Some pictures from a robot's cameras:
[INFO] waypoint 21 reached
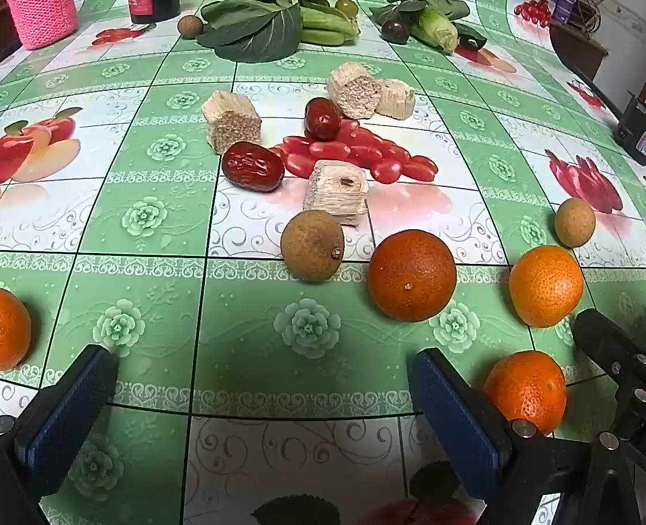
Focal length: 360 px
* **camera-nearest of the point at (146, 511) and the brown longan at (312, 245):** The point at (146, 511)
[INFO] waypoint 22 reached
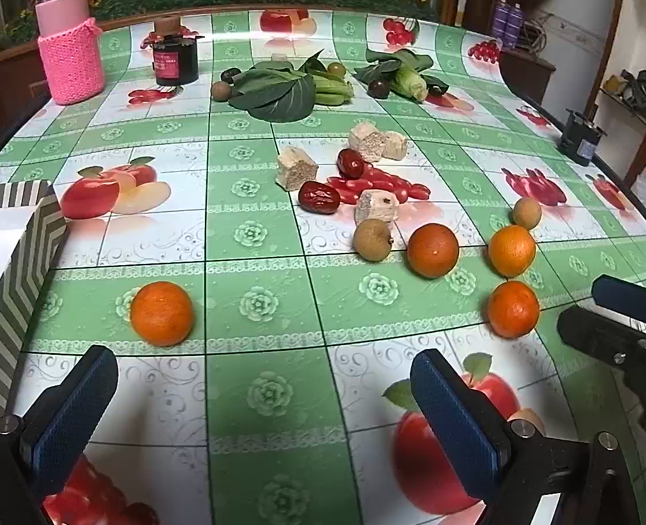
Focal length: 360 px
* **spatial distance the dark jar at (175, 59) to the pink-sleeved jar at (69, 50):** 135 mm
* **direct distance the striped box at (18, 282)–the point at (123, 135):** 212 mm
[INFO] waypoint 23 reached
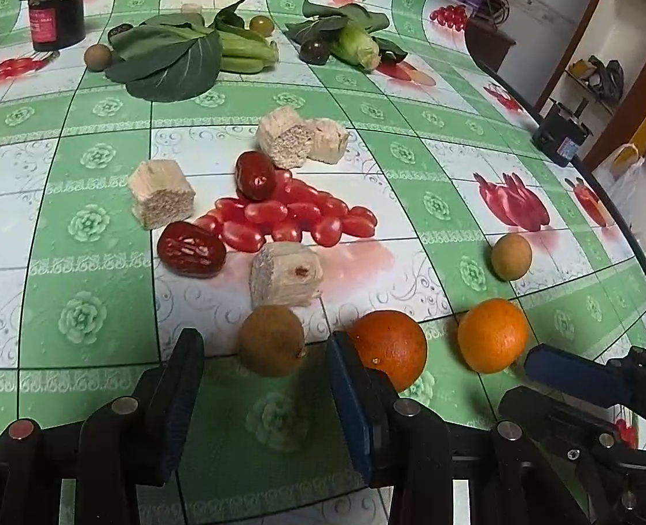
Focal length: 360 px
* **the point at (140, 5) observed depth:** 302 mm
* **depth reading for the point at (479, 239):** 211 mm
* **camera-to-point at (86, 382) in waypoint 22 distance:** 78 mm
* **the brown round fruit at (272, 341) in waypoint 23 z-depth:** 113 mm
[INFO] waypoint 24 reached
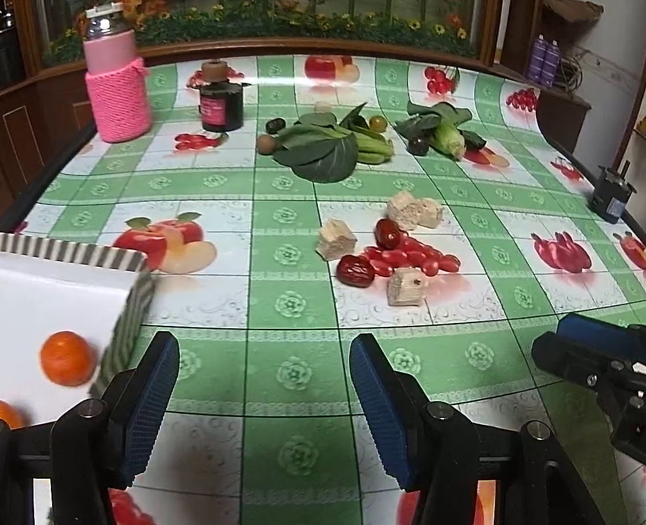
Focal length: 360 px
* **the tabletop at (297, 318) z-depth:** 231 mm
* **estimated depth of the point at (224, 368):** 197 mm
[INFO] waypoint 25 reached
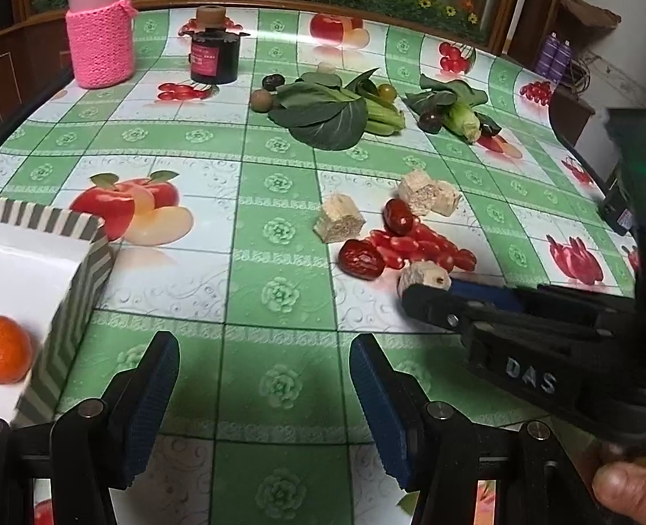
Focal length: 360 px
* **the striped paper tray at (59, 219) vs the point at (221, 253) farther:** The point at (221, 253)
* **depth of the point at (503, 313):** 135 mm
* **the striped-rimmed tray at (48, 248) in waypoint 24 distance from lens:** 198 mm
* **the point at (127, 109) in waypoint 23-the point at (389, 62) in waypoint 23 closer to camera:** The point at (127, 109) in waypoint 23
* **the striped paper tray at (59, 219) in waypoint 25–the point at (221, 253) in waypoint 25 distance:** 95 mm
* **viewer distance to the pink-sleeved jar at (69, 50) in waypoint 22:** 284 mm
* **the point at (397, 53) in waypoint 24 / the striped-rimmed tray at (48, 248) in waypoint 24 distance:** 1296 mm
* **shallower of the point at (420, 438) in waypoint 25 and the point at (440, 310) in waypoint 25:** The point at (420, 438) in waypoint 25
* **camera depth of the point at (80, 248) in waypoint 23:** 129 mm
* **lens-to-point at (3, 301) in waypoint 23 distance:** 102 mm
